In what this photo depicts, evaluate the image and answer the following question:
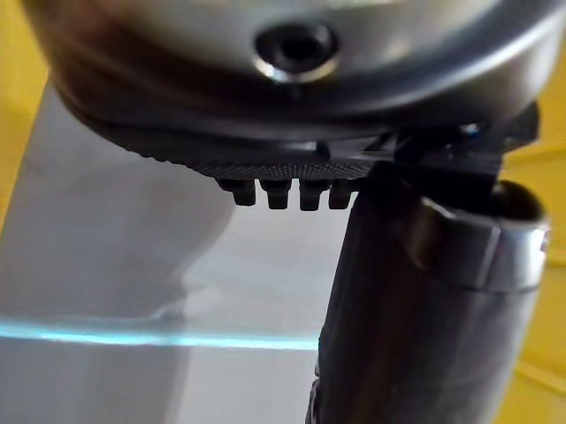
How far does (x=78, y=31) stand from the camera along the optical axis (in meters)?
0.039

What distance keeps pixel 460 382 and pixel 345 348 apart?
2.4 centimetres

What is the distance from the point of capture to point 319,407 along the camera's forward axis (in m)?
0.080

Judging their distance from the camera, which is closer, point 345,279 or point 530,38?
point 530,38

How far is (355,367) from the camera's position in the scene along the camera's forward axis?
0.062 metres

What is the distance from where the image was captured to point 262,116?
0.045m

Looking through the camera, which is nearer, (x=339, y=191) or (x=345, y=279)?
(x=345, y=279)

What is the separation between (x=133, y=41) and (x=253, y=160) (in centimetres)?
3.1

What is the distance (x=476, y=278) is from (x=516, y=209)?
1.5 cm

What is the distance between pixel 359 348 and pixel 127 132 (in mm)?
69

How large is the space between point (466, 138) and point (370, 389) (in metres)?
0.057

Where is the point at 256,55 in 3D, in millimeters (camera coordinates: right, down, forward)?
(-6, -26, 40)

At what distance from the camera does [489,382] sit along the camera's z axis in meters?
0.050

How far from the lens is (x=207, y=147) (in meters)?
0.056

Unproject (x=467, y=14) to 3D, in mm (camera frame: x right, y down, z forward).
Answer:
(24, -29, 36)

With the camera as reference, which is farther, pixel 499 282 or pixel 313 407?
pixel 313 407

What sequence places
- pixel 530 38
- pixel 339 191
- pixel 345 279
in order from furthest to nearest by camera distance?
pixel 339 191 > pixel 345 279 > pixel 530 38

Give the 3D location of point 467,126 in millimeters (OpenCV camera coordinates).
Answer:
(32, -18, 49)

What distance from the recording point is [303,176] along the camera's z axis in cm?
8.3

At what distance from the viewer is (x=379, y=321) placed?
0.056 m

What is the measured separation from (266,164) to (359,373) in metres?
0.056

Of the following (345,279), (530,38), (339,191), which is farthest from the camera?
(339,191)

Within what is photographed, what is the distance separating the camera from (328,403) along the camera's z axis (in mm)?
73
